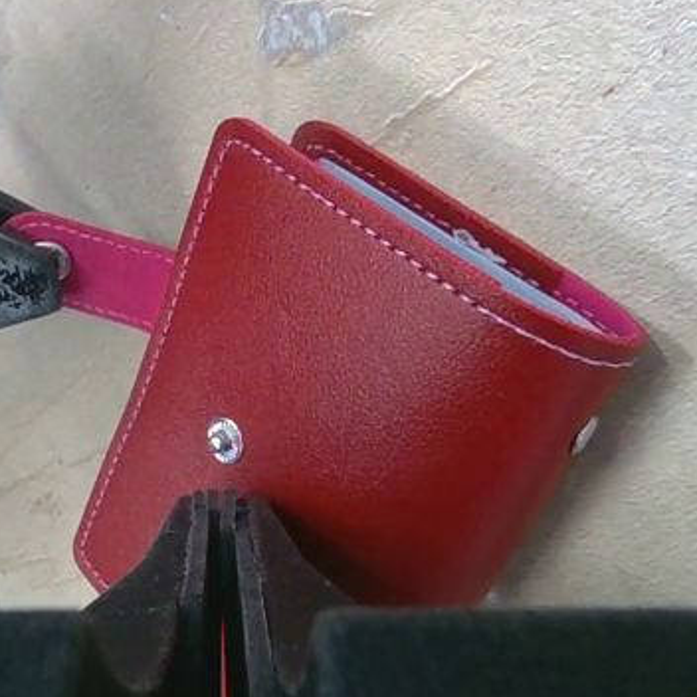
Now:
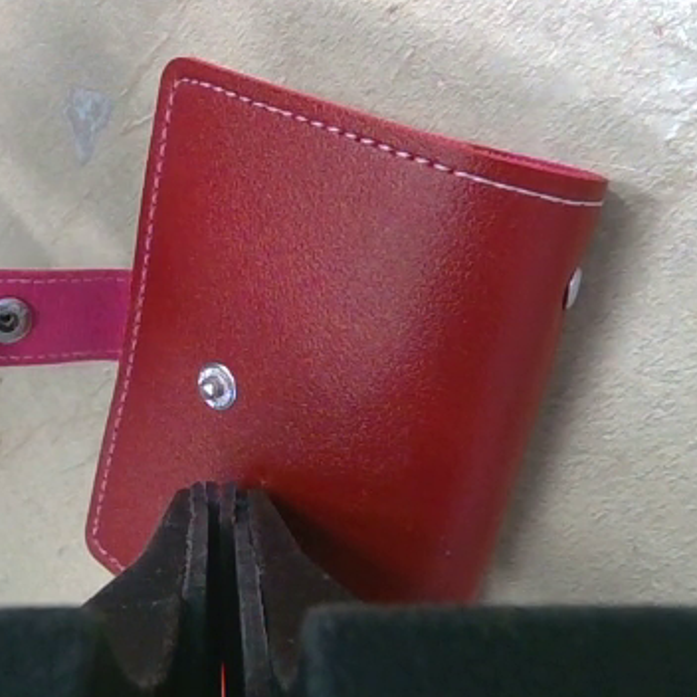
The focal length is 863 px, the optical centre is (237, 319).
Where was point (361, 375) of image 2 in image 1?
out of view
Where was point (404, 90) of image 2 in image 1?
hidden
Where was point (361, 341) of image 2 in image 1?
hidden
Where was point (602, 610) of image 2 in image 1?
on the gripper
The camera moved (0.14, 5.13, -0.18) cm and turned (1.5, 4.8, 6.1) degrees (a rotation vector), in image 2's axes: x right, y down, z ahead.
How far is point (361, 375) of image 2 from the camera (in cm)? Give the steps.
Match in image 1: out of view, so can't triangulate
Depth ~ 13.4 cm
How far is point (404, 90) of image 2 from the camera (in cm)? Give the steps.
Match in image 1: hidden, so can't triangulate
Depth ~ 14.7 cm
